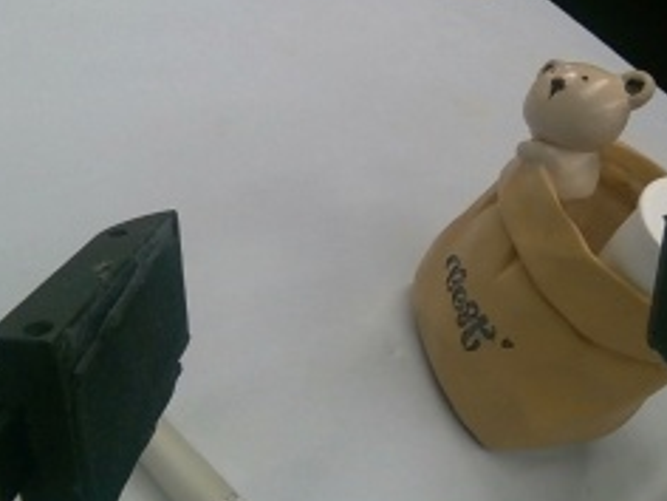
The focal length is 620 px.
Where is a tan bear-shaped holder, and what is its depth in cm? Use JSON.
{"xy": [529, 315], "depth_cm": 16.4}
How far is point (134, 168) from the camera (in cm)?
22.2
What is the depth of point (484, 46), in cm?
42.8
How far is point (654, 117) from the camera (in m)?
0.456
